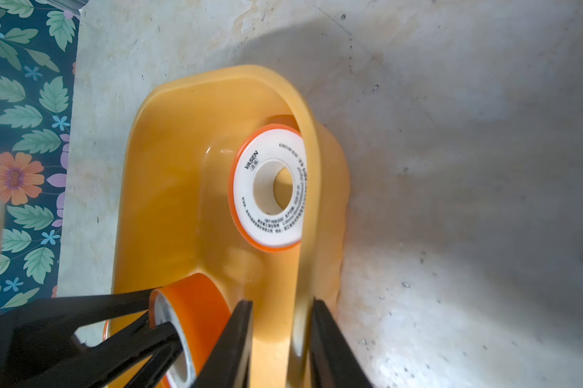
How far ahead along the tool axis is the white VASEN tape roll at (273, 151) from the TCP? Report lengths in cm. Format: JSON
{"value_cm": 6.6}
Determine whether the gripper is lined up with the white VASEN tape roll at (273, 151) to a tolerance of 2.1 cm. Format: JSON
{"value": false}
